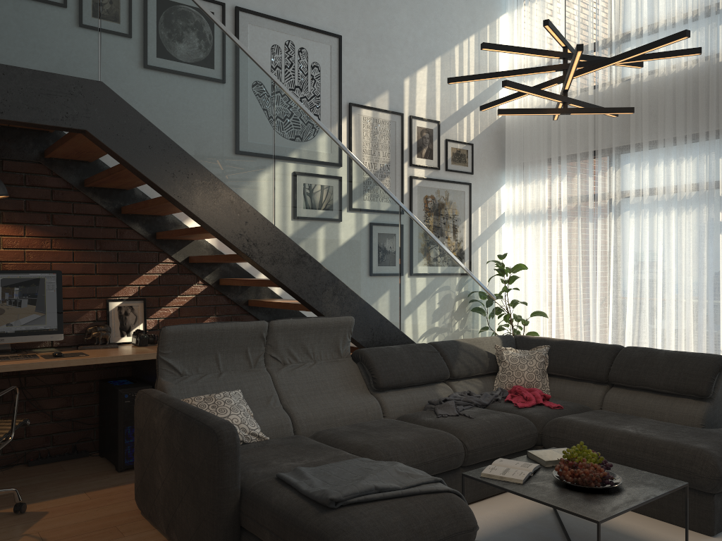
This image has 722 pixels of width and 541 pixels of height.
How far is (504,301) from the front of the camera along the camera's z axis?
23.2ft

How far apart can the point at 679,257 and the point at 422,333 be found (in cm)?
246

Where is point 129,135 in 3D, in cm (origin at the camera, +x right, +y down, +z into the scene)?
(-124, -73, 336)

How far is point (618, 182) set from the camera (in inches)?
234

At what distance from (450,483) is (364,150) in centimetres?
341

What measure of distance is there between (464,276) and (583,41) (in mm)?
2977

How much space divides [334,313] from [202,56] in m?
1.79

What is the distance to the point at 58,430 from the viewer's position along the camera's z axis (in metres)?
4.25

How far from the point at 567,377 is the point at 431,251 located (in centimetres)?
134

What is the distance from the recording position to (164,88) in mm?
3519

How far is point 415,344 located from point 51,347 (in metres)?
2.48

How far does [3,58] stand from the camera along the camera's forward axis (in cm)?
304

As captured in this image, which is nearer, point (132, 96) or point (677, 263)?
point (132, 96)

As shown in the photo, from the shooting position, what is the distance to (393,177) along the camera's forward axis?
604 centimetres

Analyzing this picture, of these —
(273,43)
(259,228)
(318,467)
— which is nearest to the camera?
(318,467)

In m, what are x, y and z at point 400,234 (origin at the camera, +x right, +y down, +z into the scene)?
(0.29, -0.27, 4.59)

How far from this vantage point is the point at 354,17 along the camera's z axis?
18.9 ft

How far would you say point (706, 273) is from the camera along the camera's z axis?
17.4ft

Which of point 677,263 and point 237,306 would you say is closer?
point 237,306

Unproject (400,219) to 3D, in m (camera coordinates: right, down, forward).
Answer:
(0.29, -0.38, 4.59)

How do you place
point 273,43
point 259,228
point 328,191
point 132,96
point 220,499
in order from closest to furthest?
1. point 220,499
2. point 132,96
3. point 259,228
4. point 328,191
5. point 273,43

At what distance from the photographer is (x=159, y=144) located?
3.46 m
